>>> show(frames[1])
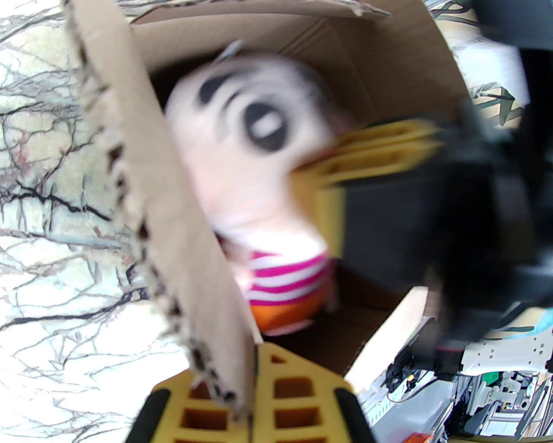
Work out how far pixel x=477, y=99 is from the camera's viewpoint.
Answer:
about 48.2cm
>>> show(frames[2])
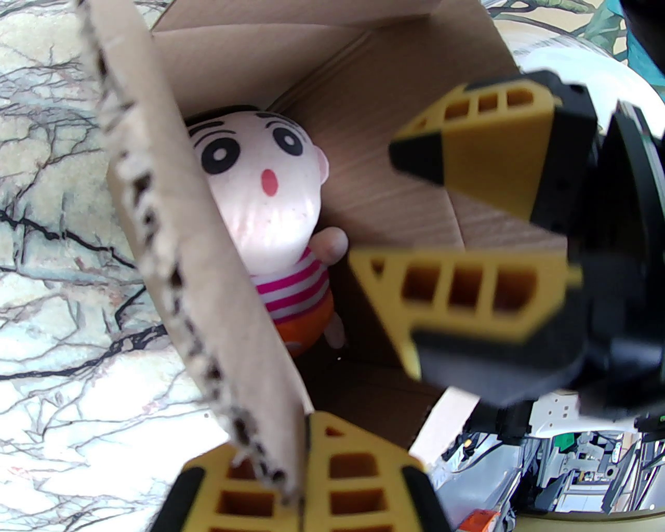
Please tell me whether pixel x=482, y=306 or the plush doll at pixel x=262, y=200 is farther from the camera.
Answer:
the plush doll at pixel x=262, y=200
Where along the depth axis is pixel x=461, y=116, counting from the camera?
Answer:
about 10.3cm
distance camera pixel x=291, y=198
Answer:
about 18.3cm
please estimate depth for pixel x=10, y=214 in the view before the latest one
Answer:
about 18.6cm
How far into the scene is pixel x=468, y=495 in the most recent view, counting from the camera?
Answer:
about 49.5cm
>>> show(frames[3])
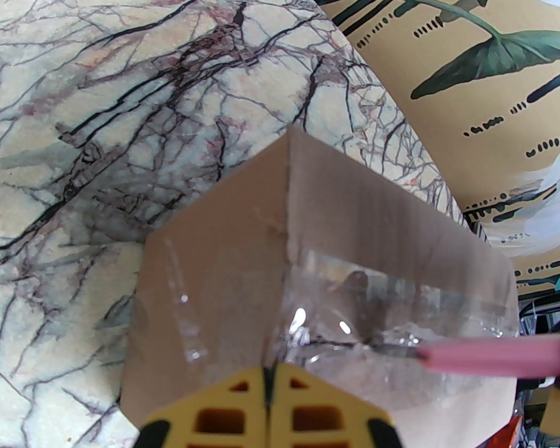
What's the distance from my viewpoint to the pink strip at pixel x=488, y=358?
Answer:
about 8.5cm
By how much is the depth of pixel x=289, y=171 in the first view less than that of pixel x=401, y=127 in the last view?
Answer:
39.0cm
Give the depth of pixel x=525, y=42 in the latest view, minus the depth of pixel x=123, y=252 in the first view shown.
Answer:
13.1cm
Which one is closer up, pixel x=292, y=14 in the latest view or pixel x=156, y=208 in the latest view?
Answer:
pixel x=156, y=208 in the latest view
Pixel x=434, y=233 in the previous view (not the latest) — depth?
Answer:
about 19.2cm
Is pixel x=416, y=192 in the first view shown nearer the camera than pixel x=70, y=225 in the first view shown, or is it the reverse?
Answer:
pixel x=416, y=192 in the first view shown
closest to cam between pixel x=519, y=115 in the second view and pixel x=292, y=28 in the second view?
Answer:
pixel x=519, y=115 in the second view
